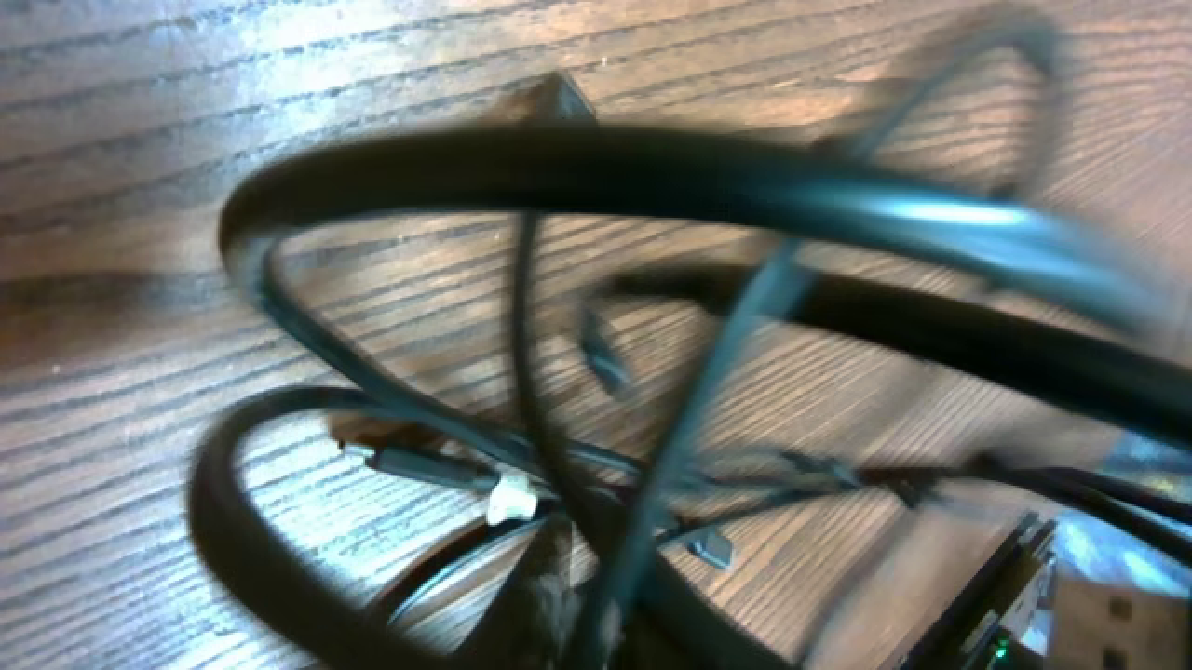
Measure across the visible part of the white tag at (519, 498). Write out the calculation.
Physical size ≈ 1.3 cm
Opposite edges: (488, 498), (537, 498)
Apparent size = 537 - 488 = 49 px
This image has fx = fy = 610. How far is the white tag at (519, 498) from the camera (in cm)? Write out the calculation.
Distance from the camera = focal length · physical size / apparent size = 610 · 1.3 / 49 = 16.2 cm
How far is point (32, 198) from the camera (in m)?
0.087
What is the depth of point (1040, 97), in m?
0.293
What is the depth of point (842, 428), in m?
0.257
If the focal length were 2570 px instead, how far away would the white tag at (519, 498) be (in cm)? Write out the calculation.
Distance from the camera = focal length · physical size / apparent size = 2570 · 1.3 / 49 = 68.2 cm
